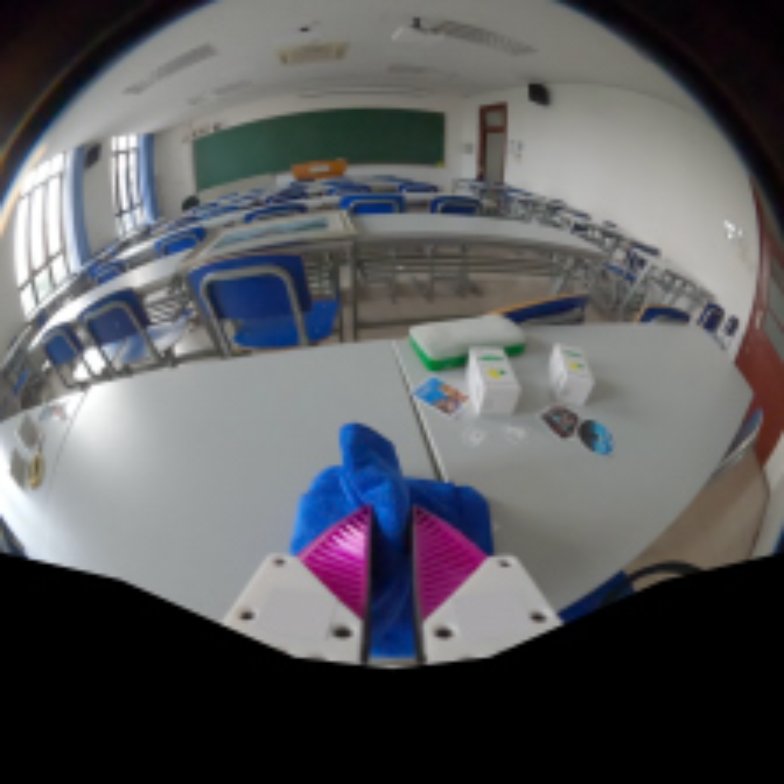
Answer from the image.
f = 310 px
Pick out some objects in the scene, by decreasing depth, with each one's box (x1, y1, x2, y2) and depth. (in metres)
blue chair: [430, 196, 483, 217]; 1.643 m
blue chair: [340, 192, 406, 214]; 1.584 m
blue chair: [245, 203, 308, 224]; 1.443 m
blue chair: [154, 224, 206, 259]; 1.425 m
blue chair: [186, 252, 340, 357]; 0.810 m
blue chair: [494, 294, 588, 326]; 0.553 m
white box: [550, 343, 595, 406]; 0.341 m
white box: [469, 346, 522, 413]; 0.316 m

